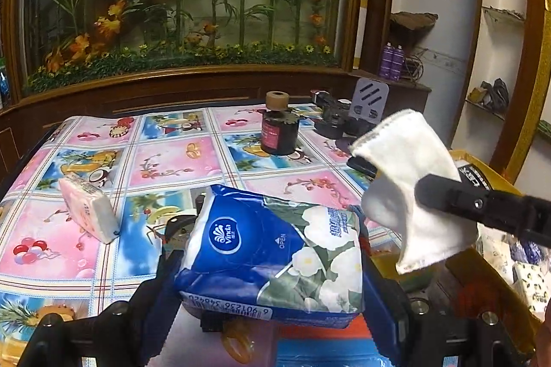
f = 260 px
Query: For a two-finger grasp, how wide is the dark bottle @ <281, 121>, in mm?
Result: approx. 53 millimetres
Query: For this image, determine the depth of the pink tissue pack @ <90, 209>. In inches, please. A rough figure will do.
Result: approx. 8 inches
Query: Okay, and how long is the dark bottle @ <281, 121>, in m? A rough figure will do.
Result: approx. 0.09 metres
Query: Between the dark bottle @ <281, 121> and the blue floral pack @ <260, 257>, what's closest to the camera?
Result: the blue floral pack
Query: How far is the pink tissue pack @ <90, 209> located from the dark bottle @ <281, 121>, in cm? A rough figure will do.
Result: approx. 28 centimetres
